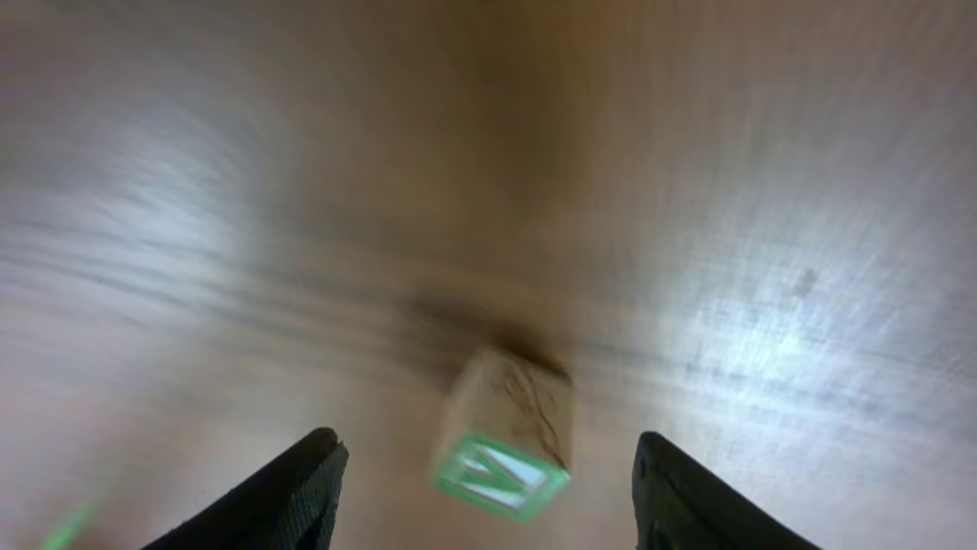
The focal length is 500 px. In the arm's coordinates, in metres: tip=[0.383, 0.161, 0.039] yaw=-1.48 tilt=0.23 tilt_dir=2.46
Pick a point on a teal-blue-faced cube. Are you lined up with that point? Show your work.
Teal-blue-faced cube: at (504, 456)
Where the gripper would land: (514, 300)
Gap right in the picture ~ 0.001 m
Gap up in the picture ~ -0.028 m
Picture right, in the arm's axes = (cos(yaw), sin(yaw)) = (cos(-1.48), sin(-1.48)) = (0.091, -0.996)
Picture up, in the arm's axes = (-sin(yaw), cos(yaw)) = (0.996, 0.091)
Move = gap right * picture right + gap up * picture up = 0.001 * (0.091, -0.996) + (-0.028) * (0.996, 0.091) = (-0.028, -0.004) m
New position = tip + move = (0.383, 0.161) + (-0.028, -0.004) = (0.355, 0.157) m
Distance to move = sqrt((-0.028)**2 + (-0.004)**2) = 0.028 m
Lined up (within 0.02 m)? 0.028 >= 0.02, so no
